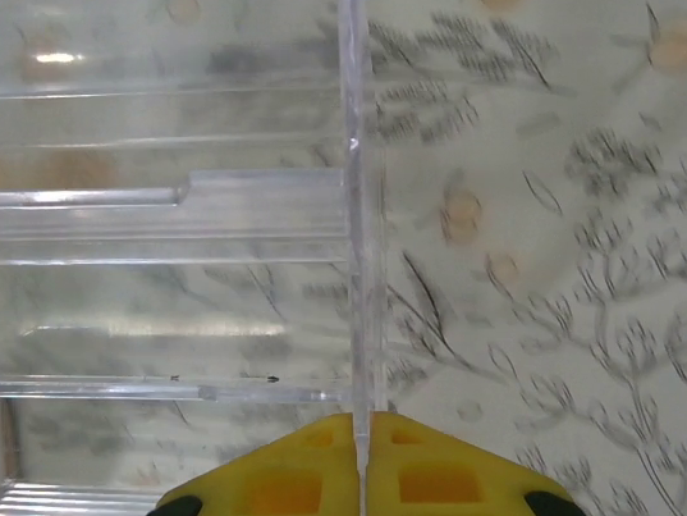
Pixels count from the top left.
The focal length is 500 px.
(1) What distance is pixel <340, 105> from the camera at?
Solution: 13.8 centimeters
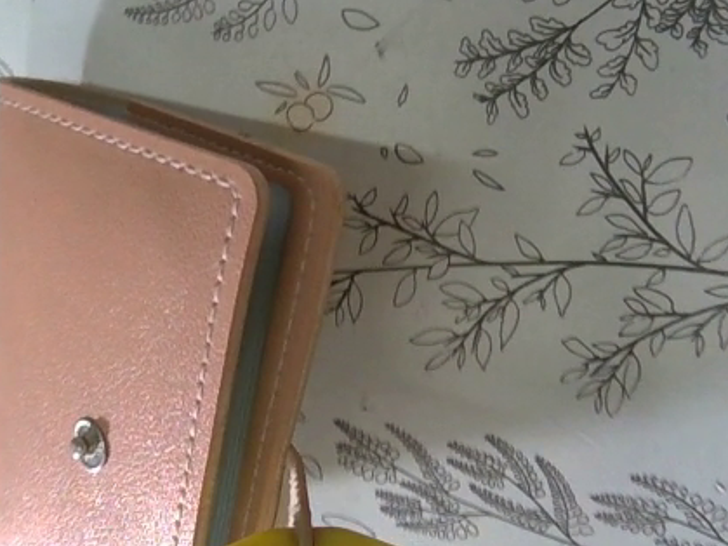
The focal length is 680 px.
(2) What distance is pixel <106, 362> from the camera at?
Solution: 10.0 centimeters
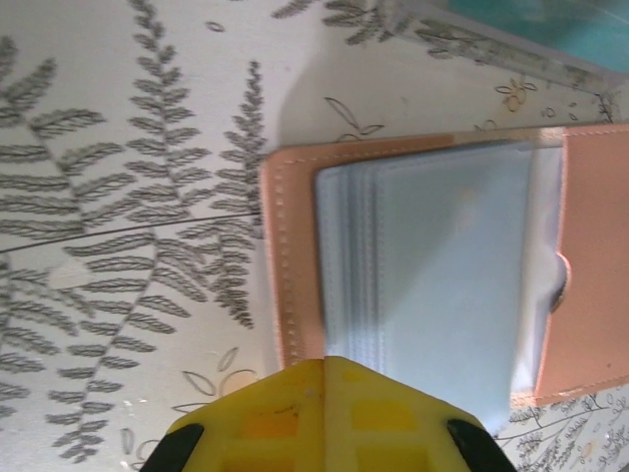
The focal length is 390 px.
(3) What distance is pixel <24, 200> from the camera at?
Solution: 7.1 centimeters
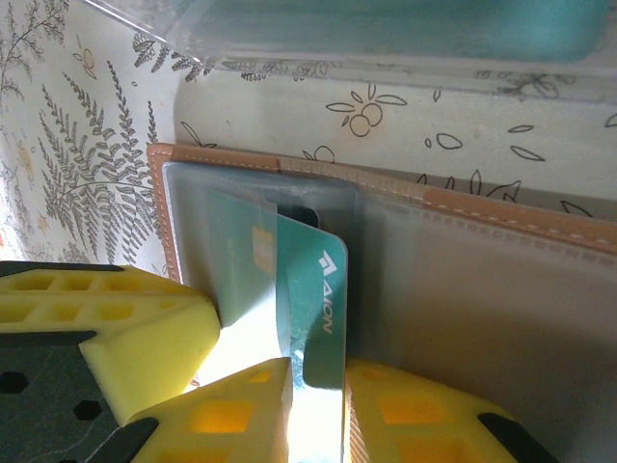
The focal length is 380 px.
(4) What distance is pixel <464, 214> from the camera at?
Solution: 7.3 centimeters
